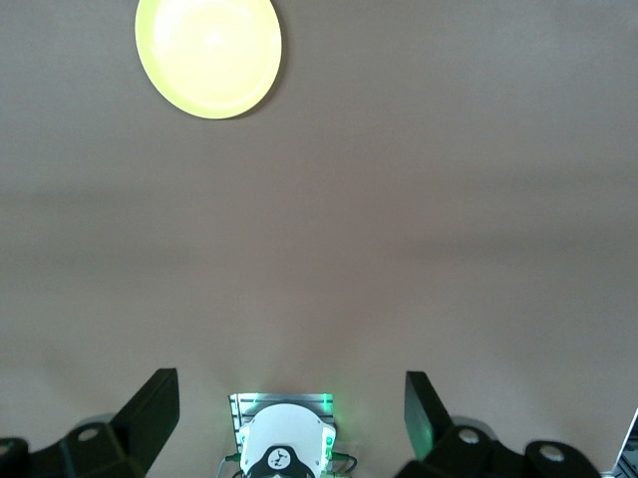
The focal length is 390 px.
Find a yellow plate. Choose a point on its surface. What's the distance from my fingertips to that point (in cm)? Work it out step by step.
Where the fingertips would meet: pixel (296, 380), depth ≈ 16.4 cm
Yellow plate: pixel (209, 56), depth ≈ 50.6 cm
Forward = object depth − fingertip depth = 50.6 − 16.4 = 34.2 cm
Right of the fingertips ≈ -13.7 cm
Down from the fingertips ≈ -30.3 cm
Distance = √(forward² + right² + down²) = √(34.2² + (-13.7)² + (-30.3)²) = 47.7 cm
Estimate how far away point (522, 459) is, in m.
0.100
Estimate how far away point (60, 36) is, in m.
0.503
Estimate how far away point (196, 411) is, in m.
0.747
